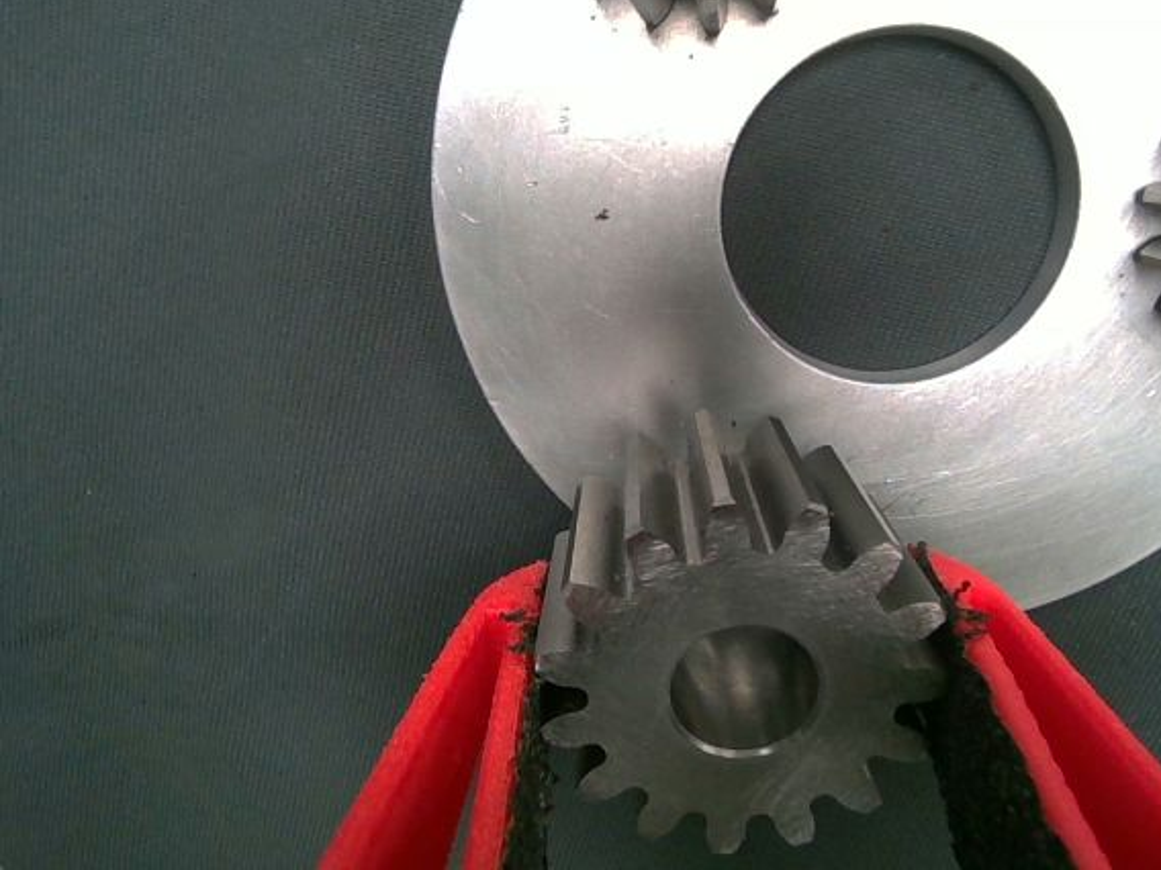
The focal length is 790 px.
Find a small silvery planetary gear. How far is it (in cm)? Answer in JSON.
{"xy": [742, 615], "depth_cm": 7.5}
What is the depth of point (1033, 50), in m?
0.104
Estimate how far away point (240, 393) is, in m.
0.135
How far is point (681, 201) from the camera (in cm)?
11.3
